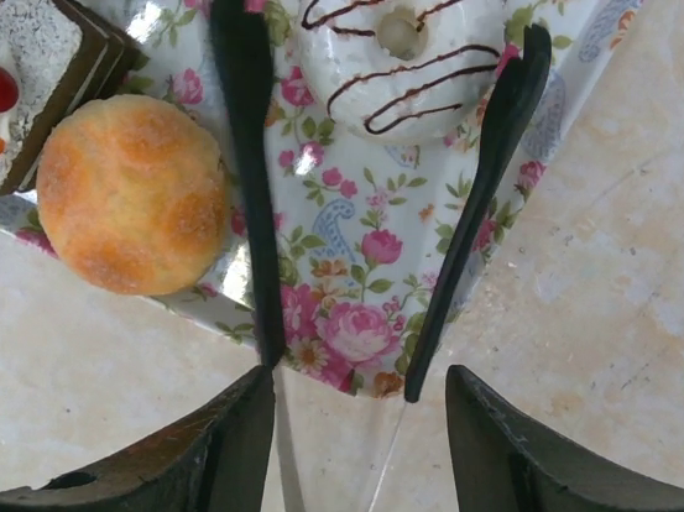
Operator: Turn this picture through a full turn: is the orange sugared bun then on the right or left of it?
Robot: left
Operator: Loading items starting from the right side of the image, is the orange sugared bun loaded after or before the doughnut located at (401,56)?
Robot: after
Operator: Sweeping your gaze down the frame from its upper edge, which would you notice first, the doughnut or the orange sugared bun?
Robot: the doughnut
